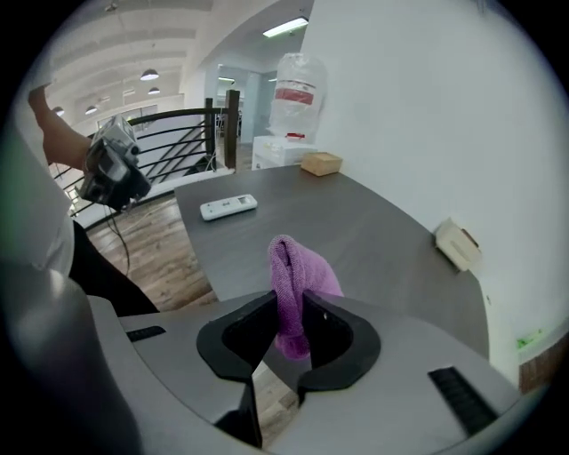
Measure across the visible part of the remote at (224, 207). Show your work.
True size ≈ 13.4 cm
Edges: (201, 213), (256, 200)
Size in pixels = √((256 - 201)² + (213 - 200)²) = 57 px
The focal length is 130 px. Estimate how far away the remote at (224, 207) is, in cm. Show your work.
Distance from the camera = focal length × true size / size in pixels = 130 × 13.4 / 57 = 30.6 cm
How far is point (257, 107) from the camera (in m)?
3.260
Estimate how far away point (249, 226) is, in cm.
29.0
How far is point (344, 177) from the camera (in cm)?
69.1
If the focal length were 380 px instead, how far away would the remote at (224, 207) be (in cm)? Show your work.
Distance from the camera = focal length × true size / size in pixels = 380 × 13.4 / 57 = 89.3 cm
